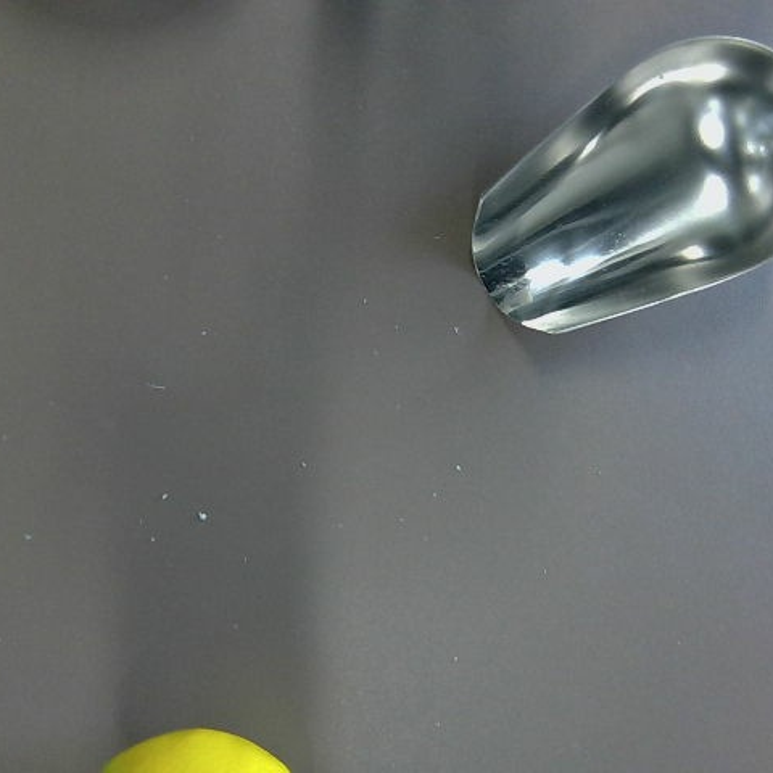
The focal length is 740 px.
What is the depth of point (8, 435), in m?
0.338
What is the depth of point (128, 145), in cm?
34.0
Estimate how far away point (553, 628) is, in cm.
34.0
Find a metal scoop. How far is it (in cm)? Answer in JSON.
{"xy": [653, 179], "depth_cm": 31.6}
